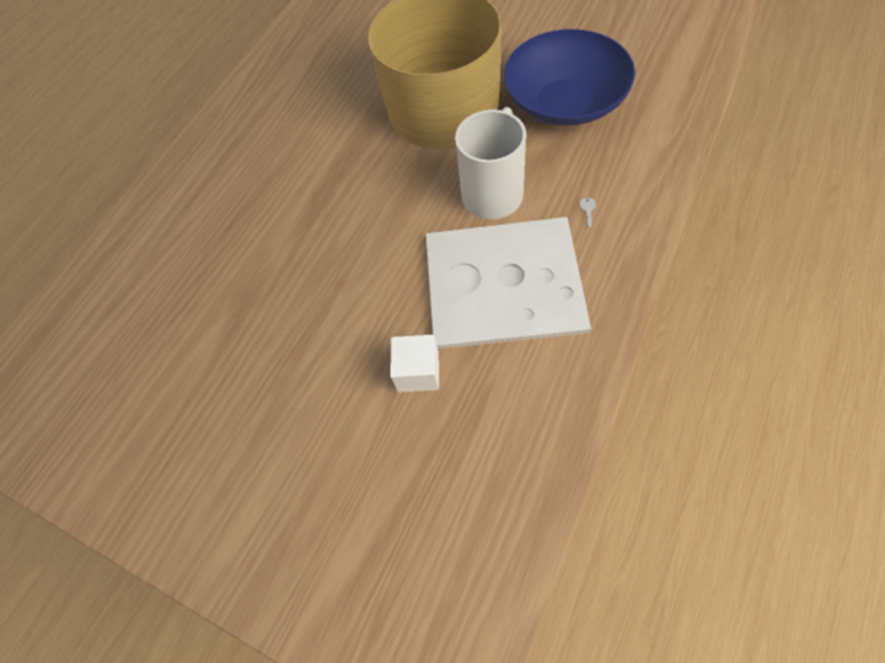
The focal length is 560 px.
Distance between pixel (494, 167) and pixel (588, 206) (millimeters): 144mm
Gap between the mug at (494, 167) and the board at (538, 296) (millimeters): 17mm
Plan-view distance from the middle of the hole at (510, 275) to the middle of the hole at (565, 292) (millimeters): 66mm
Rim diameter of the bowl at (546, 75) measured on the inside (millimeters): 164mm
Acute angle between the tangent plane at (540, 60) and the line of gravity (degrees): 51°
